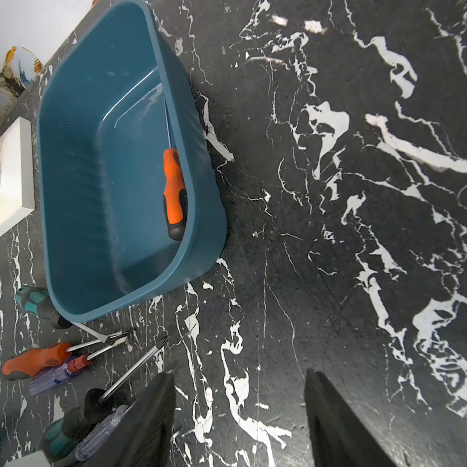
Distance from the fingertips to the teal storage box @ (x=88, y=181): 28cm.
